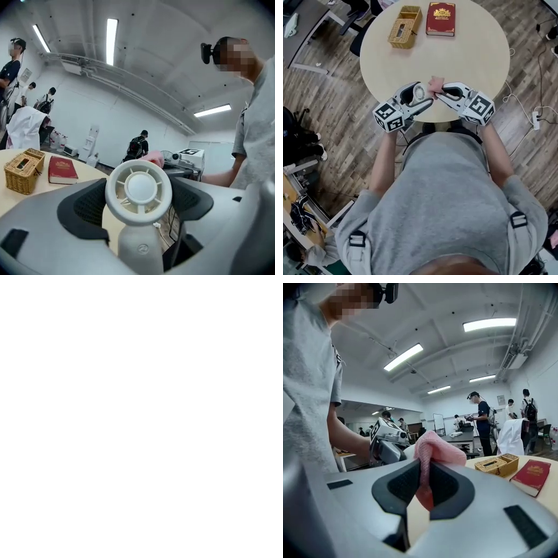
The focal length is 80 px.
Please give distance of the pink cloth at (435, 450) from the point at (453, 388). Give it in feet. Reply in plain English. Around 17.1ft.
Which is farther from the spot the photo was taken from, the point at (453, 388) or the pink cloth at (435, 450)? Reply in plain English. The more distant is the point at (453, 388).
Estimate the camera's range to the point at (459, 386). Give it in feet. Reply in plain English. The camera is 13.9ft from the point at (459, 386).
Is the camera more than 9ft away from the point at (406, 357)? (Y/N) N.
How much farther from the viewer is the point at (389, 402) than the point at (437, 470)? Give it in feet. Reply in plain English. Just about 11.5ft.
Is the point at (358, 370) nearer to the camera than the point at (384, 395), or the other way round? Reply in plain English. The point at (358, 370) is closest.
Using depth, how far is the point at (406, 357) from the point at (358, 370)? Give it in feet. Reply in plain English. Around 6.8ft.
